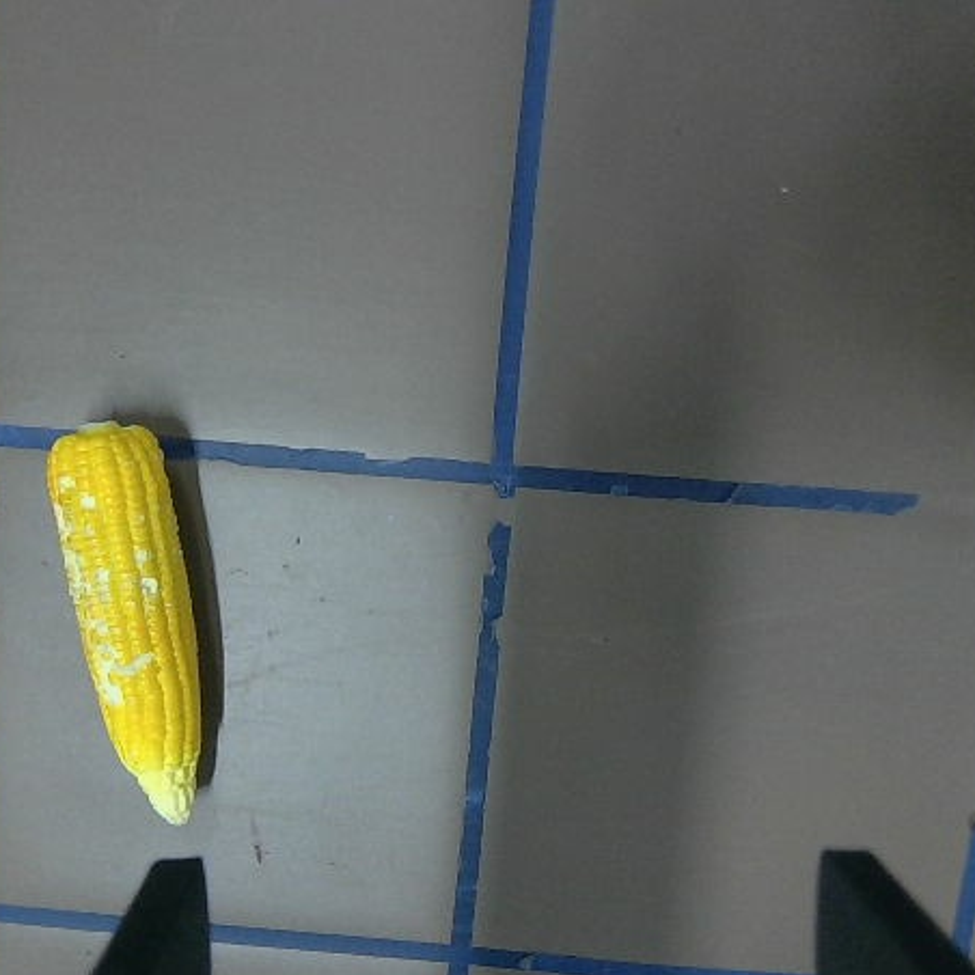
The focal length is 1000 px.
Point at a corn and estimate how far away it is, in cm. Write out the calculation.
Location: (106, 473)
Endpoints: (96, 423), (176, 823)
Size in the image = √((176 - 96)² + (823 - 423)²) = 408 px
Physical size ≈ 18.1 cm
Distance from the camera = focal length × physical size / size in the image = 1000 × 18.1 / 408 = 44.4 cm
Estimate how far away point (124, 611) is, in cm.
41.3
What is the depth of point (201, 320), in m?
0.437
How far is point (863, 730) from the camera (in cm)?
45.9
